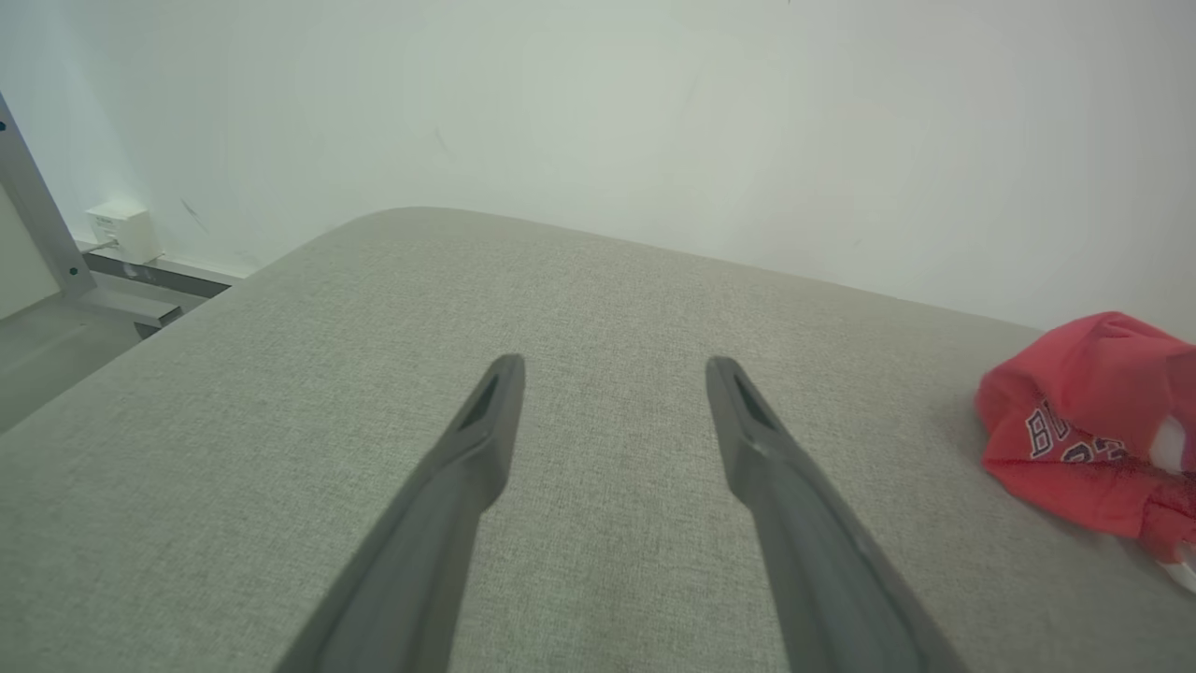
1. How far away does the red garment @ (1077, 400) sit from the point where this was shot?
20.4 centimeters
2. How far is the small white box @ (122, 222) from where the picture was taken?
73.1 centimeters
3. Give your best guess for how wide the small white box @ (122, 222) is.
9.8 centimeters
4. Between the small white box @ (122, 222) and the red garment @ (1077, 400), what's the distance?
117.6 centimeters
